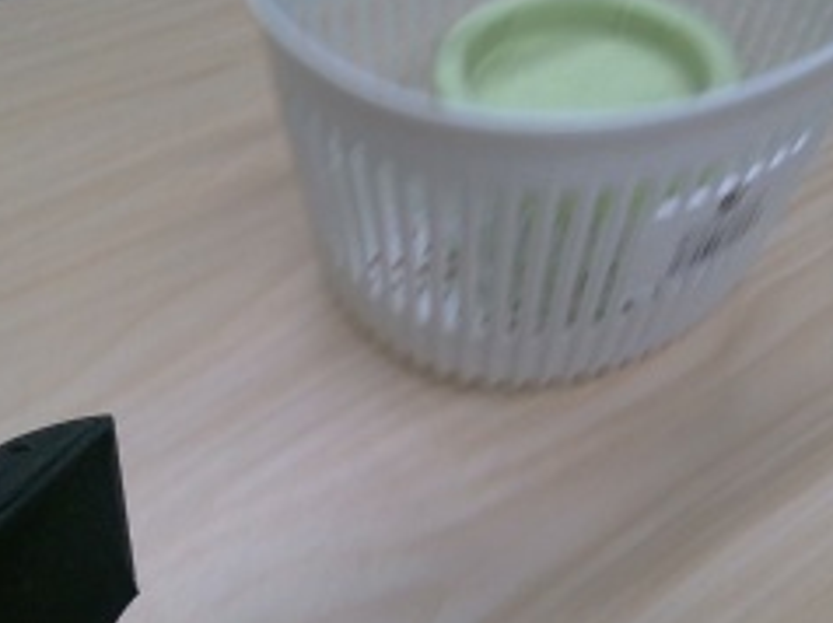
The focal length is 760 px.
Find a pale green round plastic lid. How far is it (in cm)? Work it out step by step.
Pixel: (551, 50)
Edge pixels: (439, 50), (733, 50)
Apparent span = 733 - 439 = 294 px
True span ~ 9.0 cm
Distance from the camera = focal length * true span / apparent span = 760 * 9.0 / 294 = 23.3 cm
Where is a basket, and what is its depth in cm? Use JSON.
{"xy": [533, 239], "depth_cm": 17.4}
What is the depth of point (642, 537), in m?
0.20
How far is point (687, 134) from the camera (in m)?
0.15
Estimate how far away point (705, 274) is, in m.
0.20
